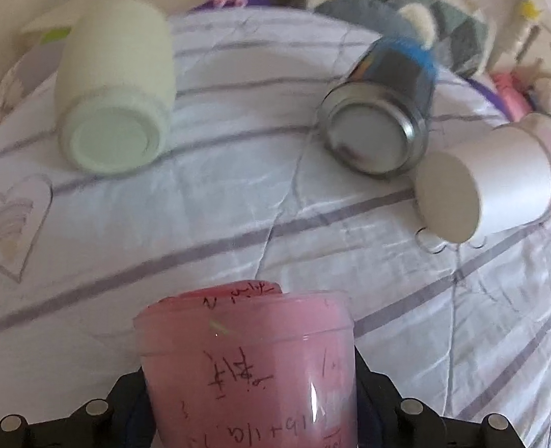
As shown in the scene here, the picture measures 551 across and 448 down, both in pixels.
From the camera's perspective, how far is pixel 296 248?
0.151 m

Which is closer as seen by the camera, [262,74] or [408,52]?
[408,52]

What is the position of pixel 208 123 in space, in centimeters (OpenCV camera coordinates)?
(-4.1, -6.5, 19.1)

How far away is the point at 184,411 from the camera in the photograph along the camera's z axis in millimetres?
57

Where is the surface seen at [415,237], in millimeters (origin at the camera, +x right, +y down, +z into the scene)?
(81, 6, 169)

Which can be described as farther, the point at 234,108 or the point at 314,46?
the point at 314,46

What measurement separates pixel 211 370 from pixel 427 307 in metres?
0.128

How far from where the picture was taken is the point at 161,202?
0.500 ft

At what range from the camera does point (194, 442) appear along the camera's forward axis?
5.5 cm

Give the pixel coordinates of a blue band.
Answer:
(410, 51)

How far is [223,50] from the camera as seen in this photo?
0.824 ft

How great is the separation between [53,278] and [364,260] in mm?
154

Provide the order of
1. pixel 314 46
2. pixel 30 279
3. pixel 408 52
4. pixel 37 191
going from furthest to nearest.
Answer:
1. pixel 314 46
2. pixel 408 52
3. pixel 37 191
4. pixel 30 279

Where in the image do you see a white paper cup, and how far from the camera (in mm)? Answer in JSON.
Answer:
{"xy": [488, 183], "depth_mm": 136}

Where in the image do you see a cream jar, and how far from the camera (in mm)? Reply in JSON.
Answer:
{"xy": [115, 92], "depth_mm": 120}

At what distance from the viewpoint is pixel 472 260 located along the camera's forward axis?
16.7 centimetres

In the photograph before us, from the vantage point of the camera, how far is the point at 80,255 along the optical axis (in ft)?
0.423

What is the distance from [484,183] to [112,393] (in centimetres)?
18.1

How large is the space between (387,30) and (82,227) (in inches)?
33.07

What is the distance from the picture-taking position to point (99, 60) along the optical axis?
0.123 metres
